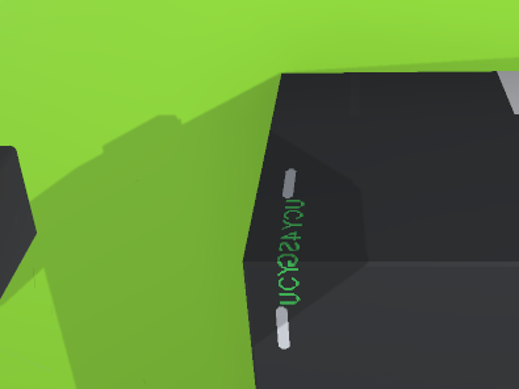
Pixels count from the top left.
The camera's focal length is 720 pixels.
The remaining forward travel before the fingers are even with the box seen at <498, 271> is 0.026 meters.
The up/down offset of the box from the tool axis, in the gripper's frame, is 0.040 meters down.
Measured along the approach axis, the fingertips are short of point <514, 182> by 0.057 meters.
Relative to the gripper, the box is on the right.
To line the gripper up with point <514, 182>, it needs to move 0.046 meters right.
